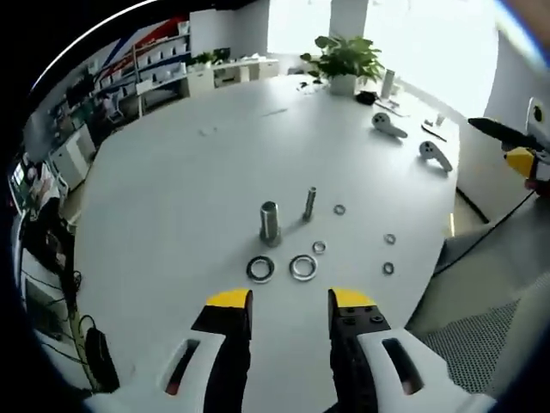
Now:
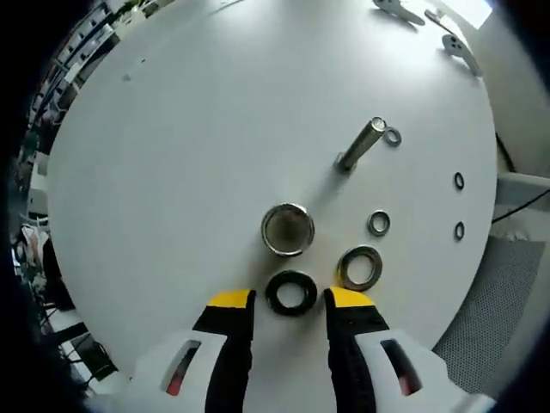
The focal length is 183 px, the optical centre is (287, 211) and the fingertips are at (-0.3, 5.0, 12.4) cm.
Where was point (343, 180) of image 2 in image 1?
[303, 225]
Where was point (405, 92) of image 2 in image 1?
[369, 183]
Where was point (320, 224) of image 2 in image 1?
[285, 242]
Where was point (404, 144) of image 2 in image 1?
[347, 214]
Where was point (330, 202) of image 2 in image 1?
[293, 233]
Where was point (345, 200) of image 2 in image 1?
[302, 234]
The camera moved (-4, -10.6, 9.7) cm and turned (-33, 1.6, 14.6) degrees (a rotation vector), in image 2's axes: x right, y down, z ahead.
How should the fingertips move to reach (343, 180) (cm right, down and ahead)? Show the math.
Same point in image 1: (303, 225)
Lens distortion: small
Without the rotation = (303, 225) rotated by (33, -1.6, -14.6) degrees = (288, 108)
Parallax in y = 108 − 180 = -72 px
Pixels from centre = 108 − 211 = -103 px
Depth = (focal length × move down − pixels from centre × move ahead) ÷ parallax = (183 × (-10.6) − (-103) × 9.7) ÷ (-72) = (-1939.8 − (-999.1)) ÷ (-72) = -940.7 ÷ (-72) = 13.1 cm
Right of the camera ≈ 4.2 cm
Down from the camera ≈ -2.3 cm
Offset = (right, down, depth) − fingertips = (4.2, -2.3, 13.1) − (-0.3, 5.0, 12.4) = (4.5, -7.3, 0.7) cm
If I closed now, would that point be between the fingertips? no
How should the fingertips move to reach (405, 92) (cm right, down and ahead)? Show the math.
Same point in image 1: (369, 183)
Lens distortion: too large to triangulate
Estimated depth ≈ 14.1 cm
Right of the camera ≈ 13.2 cm
Down from the camera ≈ -13.4 cm
Offset = (right, down, depth) − fingertips = (13.2, -13.4, 14.1) − (-0.3, 5.0, 12.4) = (13.5, -18.4, 1.7) cm
If I closed now, would that point be between the fingertips? no
